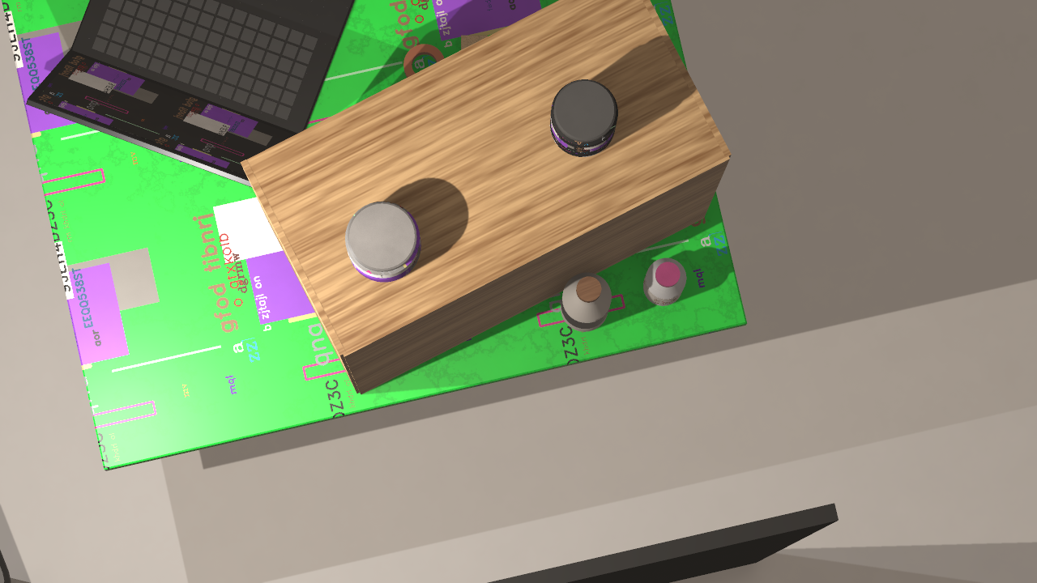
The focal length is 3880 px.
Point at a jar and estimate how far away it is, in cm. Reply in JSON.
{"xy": [583, 117], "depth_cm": 423.2}
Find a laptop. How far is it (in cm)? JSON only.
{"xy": [197, 74], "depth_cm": 488.7}
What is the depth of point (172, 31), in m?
4.89
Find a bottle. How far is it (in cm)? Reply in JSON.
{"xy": [664, 282], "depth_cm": 473.4}
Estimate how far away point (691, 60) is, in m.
5.85
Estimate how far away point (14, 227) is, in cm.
581.5
